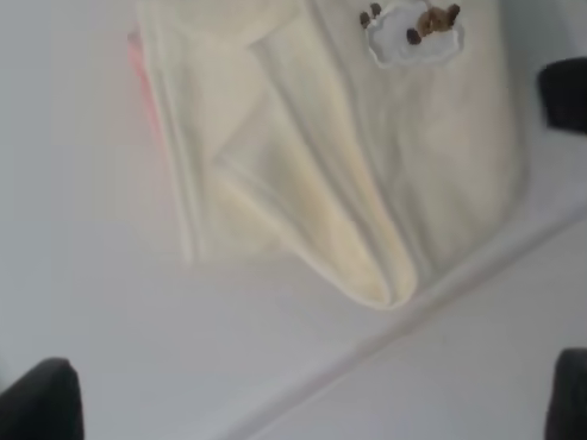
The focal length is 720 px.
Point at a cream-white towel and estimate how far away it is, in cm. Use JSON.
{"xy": [339, 130], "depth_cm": 27.9}
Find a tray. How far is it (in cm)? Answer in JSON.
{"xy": [43, 214], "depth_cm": 31.2}
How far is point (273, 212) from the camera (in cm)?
28.4
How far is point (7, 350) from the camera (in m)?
0.303
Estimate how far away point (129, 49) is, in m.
0.331
